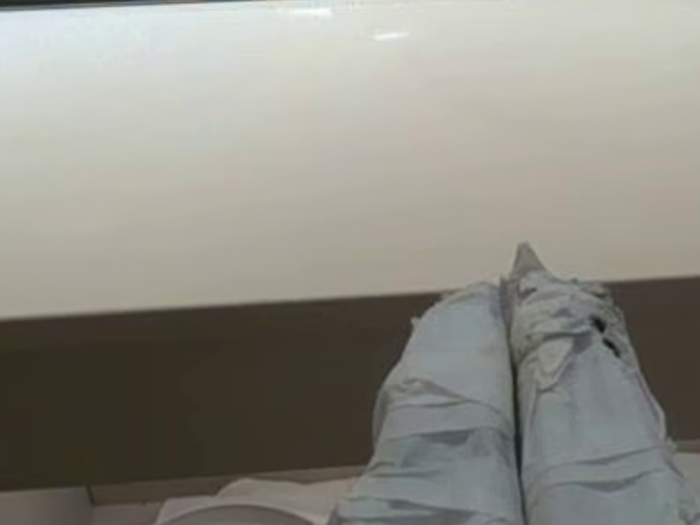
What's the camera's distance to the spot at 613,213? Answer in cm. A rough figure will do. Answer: 47 cm.
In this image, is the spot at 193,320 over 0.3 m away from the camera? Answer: Yes.
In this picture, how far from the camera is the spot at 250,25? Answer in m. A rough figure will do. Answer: 0.62 m.
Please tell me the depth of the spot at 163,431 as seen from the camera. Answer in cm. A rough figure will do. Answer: 46 cm.
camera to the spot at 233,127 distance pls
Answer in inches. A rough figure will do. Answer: 21 in.
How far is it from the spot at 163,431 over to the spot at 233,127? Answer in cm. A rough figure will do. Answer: 15 cm.
